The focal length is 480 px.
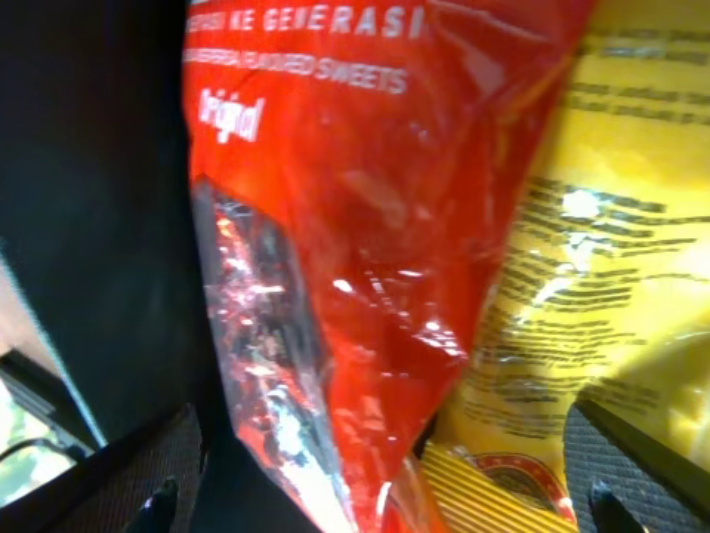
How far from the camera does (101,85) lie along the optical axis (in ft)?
0.360

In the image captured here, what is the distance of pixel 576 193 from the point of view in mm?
68

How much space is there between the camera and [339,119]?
72mm

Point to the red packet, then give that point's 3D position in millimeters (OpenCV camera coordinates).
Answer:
[351,193], at (0, -11, 75)

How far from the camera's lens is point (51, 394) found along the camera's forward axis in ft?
1.418

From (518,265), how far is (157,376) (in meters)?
0.112

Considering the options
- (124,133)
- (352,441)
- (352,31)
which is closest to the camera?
(352,31)

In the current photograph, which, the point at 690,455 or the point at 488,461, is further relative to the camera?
the point at 488,461

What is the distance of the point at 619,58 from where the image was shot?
0.194ft

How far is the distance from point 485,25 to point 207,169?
60 millimetres

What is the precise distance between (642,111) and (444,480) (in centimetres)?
8.6

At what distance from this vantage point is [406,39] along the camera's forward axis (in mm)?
64

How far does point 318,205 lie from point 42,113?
67 millimetres

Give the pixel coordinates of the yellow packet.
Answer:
[663, 253]

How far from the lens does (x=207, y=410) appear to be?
162mm

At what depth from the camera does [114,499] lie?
0.216ft

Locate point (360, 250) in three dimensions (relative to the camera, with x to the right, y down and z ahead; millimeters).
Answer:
(1, -3, 78)

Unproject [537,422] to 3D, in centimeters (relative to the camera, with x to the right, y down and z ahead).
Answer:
(3.6, 3.1, 9.4)

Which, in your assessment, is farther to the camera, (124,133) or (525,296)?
(124,133)
